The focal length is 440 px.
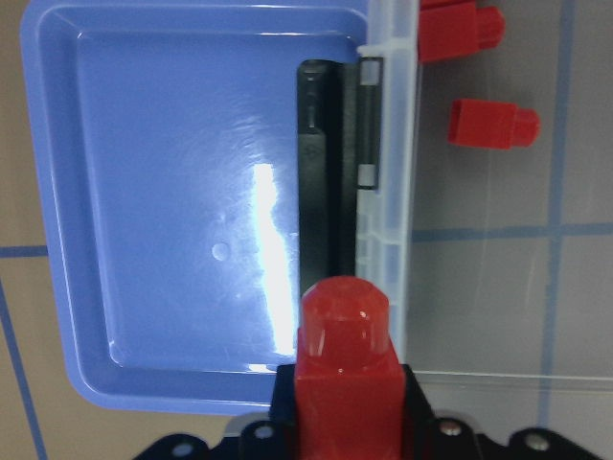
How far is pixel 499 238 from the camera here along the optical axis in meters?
0.359

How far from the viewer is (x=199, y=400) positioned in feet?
1.256

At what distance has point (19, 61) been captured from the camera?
34.2 centimetres

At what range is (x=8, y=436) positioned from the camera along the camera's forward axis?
43.9 cm

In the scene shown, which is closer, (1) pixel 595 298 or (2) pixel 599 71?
(2) pixel 599 71

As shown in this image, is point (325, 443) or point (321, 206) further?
point (321, 206)

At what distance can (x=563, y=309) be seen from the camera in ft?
1.222

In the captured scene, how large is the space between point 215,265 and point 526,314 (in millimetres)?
266

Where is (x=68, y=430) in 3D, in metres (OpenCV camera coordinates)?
(-0.235, 0.194, 0.432)

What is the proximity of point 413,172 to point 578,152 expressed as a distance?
126 mm

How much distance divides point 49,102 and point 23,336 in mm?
220

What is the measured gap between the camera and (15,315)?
0.403 meters

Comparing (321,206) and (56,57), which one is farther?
(56,57)

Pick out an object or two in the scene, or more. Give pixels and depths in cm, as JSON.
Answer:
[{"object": "red block", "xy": [345, 354], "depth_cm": 12.7}]

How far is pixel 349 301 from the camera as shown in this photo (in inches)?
5.07

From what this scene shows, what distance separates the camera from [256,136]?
348 millimetres

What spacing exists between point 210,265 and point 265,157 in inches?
4.09

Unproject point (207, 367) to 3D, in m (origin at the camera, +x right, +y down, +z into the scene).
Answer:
(-0.092, 0.122, 0.401)
